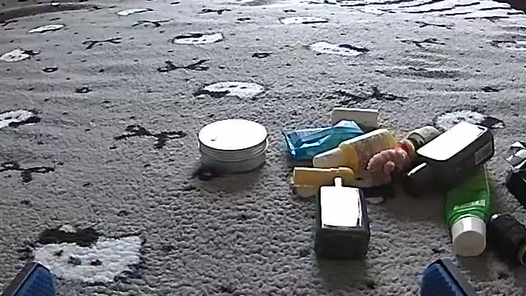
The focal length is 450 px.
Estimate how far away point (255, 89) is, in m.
0.614
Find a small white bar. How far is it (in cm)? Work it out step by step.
Position in the image: (355, 115)
Edges: (330, 116), (378, 121)
Size in pixels = sqrt((378 - 330)^2 + (121 - 116)^2) = 48 px
Real size: about 5.7 cm
Depth = focal length * real size / size in pixels = 450 * 5.7 / 48 = 53.4 cm
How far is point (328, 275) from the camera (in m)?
0.310
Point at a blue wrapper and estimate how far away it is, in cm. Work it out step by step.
Position in the image: (317, 139)
Edges: (286, 148), (358, 136)
Size in pixels = sqrt((358 - 286)^2 + (148 - 136)^2) = 73 px
Real size: about 7.5 cm
Depth = focal length * real size / size in pixels = 450 * 7.5 / 73 = 46.2 cm
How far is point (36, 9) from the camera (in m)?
1.122
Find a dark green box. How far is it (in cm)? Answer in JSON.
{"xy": [341, 220], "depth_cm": 32.7}
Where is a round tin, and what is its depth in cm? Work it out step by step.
Position in the image: (232, 145)
Edges: (198, 147), (267, 147)
Size in pixels = 267 - 198 = 69 px
Real size: about 6.7 cm
Depth = focal length * real size / size in pixels = 450 * 6.7 / 69 = 43.7 cm
